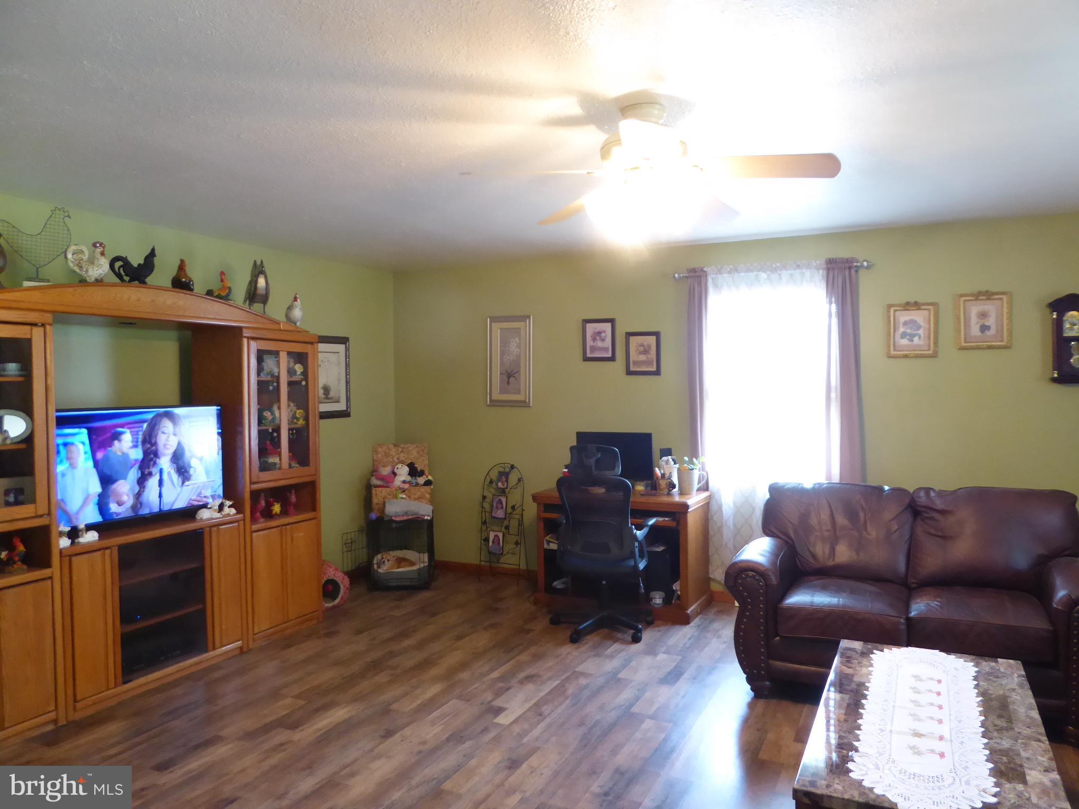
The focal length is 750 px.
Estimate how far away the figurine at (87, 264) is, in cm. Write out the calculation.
Edges: (66, 260), (109, 260)
Physical size ≈ 20.2 cm
Size in pixels = 109 - 66 = 43 px
Depth = focal length * physical size / size in pixels = 750 * 20.2 / 43 = 352.3 cm
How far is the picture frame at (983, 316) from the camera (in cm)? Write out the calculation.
Edges: (983, 291), (983, 349)
Physical size ≈ 33.3 cm
Size in pixels = 349 - 291 = 58 px
Depth = focal length * physical size / size in pixels = 750 * 33.3 / 58 = 430.6 cm
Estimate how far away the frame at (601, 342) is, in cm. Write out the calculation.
Edges: (599, 318), (599, 361)
Physical size ≈ 31.1 cm
Size in pixels = 361 - 318 = 43 px
Depth = focal length * physical size / size in pixels = 750 * 31.1 / 43 = 542.4 cm
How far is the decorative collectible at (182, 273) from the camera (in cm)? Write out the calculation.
Edges: (182, 258), (182, 290)
Physical size ≈ 16.7 cm
Size in pixels = 290 - 258 = 32 px
Depth = focal length * physical size / size in pixels = 750 * 16.7 / 32 = 391.4 cm
